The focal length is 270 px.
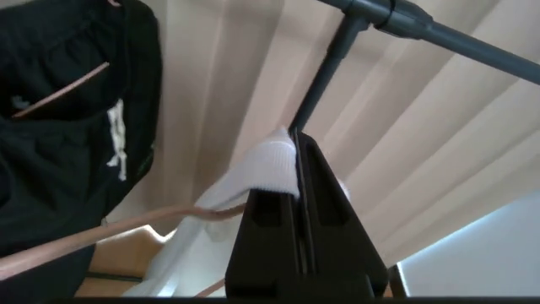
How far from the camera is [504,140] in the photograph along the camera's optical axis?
725mm

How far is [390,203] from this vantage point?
986mm

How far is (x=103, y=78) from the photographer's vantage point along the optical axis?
39.3 centimetres

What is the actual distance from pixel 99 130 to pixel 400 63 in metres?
0.59

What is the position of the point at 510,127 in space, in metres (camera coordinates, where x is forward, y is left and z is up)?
(0.692, -0.617, 0.057)

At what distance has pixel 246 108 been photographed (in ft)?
2.25

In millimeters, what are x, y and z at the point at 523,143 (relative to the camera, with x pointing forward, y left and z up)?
(728, -683, 17)

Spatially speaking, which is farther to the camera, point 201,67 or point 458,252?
point 458,252

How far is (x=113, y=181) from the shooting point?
517 mm

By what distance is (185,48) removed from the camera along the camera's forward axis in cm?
58.0

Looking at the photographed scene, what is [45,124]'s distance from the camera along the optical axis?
0.34 metres

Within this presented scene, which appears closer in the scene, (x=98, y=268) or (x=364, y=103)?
(x=364, y=103)

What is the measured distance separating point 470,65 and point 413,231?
2.559 feet

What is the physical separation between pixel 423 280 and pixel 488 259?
0.33 metres

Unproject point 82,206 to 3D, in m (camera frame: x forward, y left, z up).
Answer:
(0.482, 0.328, -0.099)

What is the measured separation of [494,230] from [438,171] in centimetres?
41.2

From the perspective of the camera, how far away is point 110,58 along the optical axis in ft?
1.28

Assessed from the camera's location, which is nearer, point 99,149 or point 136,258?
point 99,149

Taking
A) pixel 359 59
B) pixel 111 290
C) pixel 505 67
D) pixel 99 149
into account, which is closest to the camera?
pixel 505 67

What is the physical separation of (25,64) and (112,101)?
10.5 centimetres

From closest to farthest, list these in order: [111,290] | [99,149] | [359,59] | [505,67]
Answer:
[505,67] < [99,149] < [359,59] < [111,290]

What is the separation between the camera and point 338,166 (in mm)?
852

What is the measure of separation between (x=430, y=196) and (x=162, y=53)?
93.1cm
